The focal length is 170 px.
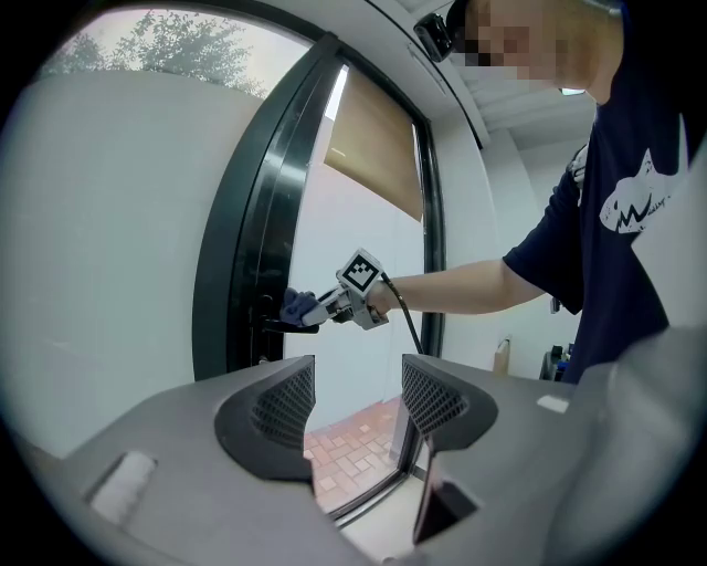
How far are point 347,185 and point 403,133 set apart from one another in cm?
66.9

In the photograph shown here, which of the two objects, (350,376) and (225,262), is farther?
(350,376)

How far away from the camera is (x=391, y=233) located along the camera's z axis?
666mm

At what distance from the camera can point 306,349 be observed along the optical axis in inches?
16.21

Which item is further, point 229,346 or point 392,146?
point 392,146

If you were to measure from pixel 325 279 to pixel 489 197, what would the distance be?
3.241 feet

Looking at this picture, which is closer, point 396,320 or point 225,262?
point 225,262

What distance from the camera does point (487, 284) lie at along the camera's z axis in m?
0.26

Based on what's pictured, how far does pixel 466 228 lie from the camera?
0.80m

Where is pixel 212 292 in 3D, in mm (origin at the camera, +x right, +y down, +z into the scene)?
(-247, 20, 235)

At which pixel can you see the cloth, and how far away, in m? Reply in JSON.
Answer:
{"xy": [295, 307], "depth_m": 0.331}

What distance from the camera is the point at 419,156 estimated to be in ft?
2.94

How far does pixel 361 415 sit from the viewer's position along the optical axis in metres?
0.53

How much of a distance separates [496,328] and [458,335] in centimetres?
19.2

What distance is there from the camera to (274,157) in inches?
12.36

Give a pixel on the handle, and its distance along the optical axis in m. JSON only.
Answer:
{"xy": [272, 326], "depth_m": 0.317}

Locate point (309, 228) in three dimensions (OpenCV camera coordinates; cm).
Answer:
(-12.6, -14.2, 43.1)

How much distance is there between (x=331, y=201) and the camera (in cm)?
47.9

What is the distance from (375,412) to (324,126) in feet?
3.63
